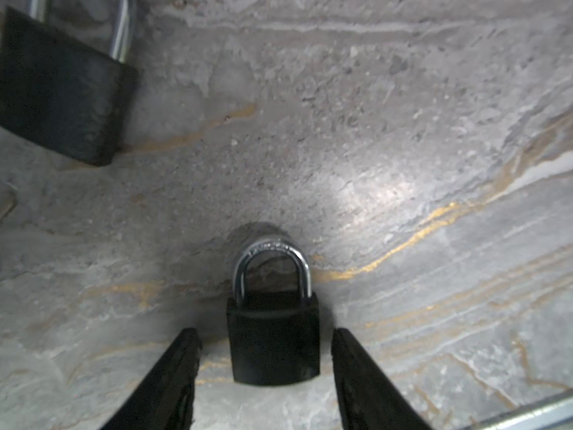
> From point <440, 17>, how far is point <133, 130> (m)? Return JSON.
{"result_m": 0.098}
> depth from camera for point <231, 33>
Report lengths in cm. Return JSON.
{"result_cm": 7.2}
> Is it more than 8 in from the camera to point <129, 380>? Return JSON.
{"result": false}
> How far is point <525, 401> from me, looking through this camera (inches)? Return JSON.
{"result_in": 4.8}
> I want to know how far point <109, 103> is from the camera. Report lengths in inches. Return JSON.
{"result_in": 2.5}
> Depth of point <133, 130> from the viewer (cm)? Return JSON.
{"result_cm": 7.6}
